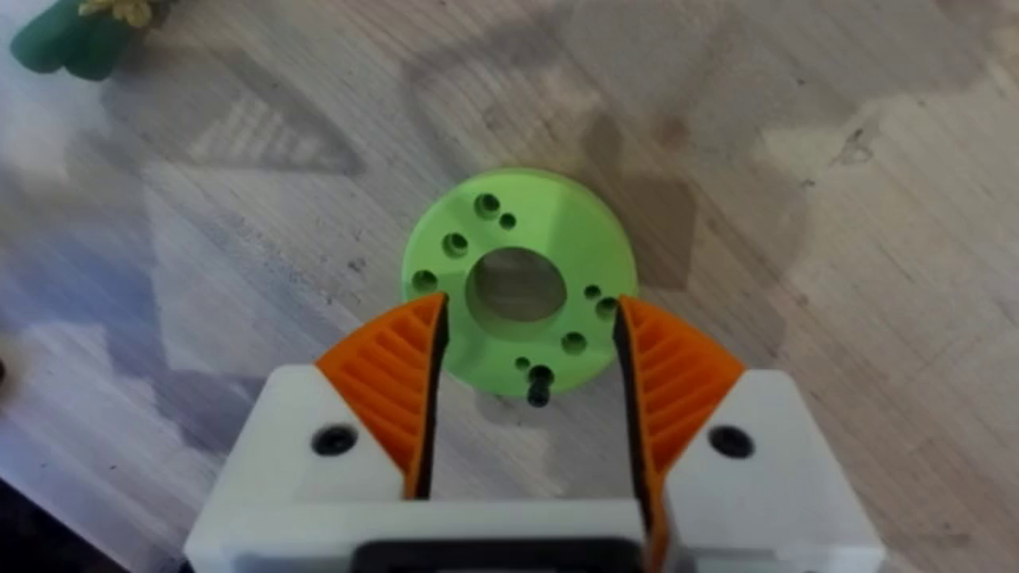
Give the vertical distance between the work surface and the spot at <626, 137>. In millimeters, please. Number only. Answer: 0
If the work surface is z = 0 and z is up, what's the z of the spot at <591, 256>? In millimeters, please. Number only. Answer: 19
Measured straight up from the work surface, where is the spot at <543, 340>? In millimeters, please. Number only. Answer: 18
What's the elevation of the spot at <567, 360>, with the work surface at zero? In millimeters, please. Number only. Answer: 18
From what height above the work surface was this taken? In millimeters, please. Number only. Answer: 218
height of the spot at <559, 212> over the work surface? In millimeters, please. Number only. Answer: 19
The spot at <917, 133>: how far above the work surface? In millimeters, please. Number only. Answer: 0
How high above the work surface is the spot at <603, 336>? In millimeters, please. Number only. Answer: 19
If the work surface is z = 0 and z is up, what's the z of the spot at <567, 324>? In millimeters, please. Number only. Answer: 18
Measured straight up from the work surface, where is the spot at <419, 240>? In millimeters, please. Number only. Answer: 19
